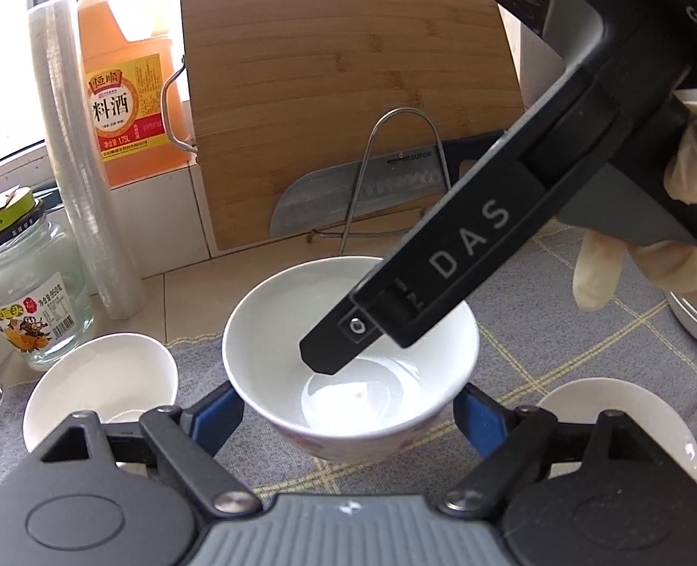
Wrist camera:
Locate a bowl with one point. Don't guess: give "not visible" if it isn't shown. (363, 396)
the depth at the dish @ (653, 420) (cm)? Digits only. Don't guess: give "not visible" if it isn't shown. 15.3
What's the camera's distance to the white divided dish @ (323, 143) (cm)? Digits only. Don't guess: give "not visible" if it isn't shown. not visible
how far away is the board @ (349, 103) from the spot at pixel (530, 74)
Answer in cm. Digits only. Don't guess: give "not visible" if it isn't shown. 31.1
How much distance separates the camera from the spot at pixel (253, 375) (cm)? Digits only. 16.0
